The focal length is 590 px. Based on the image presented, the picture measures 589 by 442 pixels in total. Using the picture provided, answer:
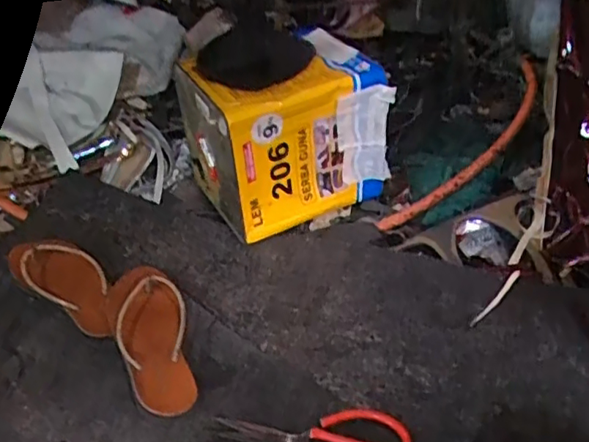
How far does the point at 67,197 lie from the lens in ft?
3.065

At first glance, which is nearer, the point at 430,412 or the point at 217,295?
the point at 430,412

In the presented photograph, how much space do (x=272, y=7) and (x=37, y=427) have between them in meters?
0.740

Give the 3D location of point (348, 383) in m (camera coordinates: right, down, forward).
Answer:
(0.065, 0.197, 0.711)

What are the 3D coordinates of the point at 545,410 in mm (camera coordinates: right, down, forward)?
(285, 216, 667)

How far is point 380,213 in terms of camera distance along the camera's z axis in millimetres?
935

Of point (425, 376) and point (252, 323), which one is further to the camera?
point (252, 323)

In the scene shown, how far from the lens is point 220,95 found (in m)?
0.780

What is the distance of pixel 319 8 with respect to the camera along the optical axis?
48.04 inches

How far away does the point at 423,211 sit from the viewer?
92.6cm

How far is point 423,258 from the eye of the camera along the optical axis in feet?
2.734

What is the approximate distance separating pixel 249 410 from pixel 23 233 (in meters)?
0.481

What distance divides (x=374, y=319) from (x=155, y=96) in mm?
593

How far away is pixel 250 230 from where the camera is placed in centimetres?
86.4

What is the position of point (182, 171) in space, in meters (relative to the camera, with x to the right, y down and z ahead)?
(-0.193, -0.085, 1.007)

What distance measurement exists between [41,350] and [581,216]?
0.773m

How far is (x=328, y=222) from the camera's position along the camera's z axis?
0.928 m

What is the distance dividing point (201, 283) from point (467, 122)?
20.82 inches

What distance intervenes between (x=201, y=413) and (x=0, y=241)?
0.459m

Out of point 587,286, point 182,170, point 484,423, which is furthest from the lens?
point 182,170

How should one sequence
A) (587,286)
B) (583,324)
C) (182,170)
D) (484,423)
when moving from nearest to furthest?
(484,423) < (583,324) < (587,286) < (182,170)

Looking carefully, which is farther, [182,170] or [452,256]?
[182,170]

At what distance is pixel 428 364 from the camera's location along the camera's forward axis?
72.2 centimetres
